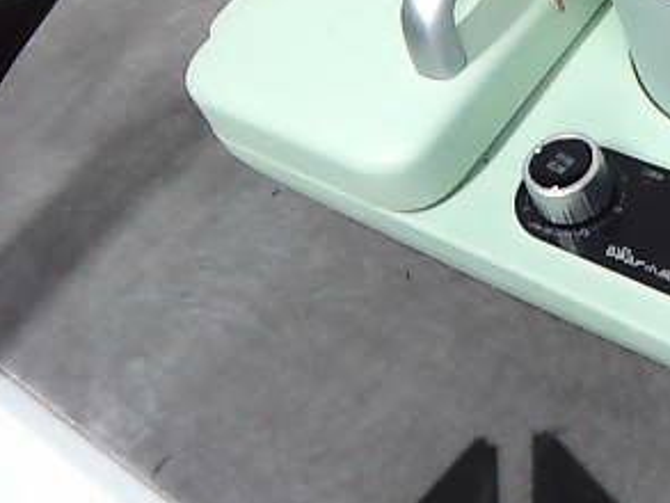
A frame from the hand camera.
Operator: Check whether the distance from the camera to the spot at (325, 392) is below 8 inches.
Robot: No.
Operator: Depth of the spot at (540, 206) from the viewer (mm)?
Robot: Approx. 402 millimeters.
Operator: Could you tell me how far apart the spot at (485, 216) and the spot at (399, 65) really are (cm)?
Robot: Approx. 8.0 centimeters.
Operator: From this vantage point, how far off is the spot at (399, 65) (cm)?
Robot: Approx. 45.2 centimeters.
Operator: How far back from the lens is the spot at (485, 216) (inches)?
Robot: Approx. 16.8 inches.
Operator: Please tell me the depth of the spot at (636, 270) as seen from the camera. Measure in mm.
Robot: Approx. 377 millimeters.
